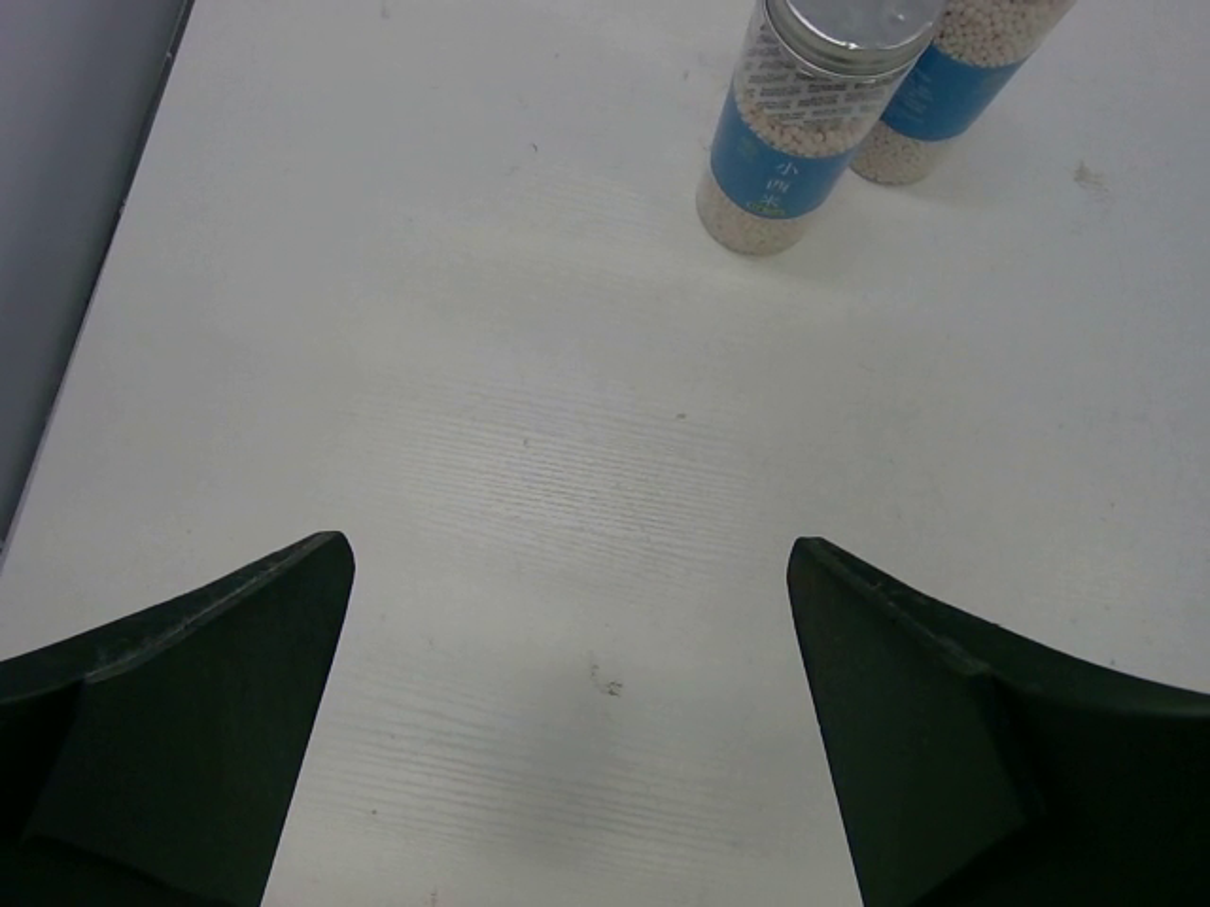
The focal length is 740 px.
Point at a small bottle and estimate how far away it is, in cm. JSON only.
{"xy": [821, 67], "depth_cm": 23.1}
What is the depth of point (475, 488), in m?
0.341
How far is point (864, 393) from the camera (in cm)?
35.3
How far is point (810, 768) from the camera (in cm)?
32.4
